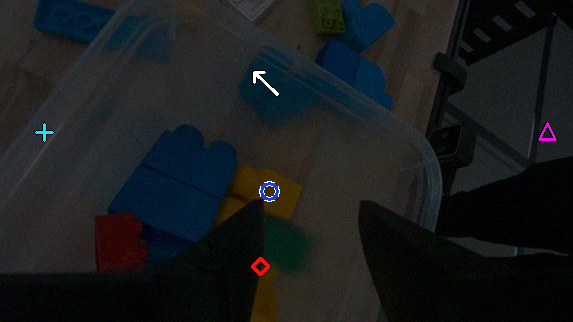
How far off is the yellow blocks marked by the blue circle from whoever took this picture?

Its depth is about 0.249 m.

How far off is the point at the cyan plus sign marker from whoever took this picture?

Approximately 0.227 m.

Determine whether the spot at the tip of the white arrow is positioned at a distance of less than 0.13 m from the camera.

no

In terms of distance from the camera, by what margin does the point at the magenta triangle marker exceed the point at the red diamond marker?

Around 1.792 m deeper.

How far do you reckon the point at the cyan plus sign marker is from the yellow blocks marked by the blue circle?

Around 0.186 m.

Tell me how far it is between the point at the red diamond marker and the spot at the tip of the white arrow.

I get 0.216 m.

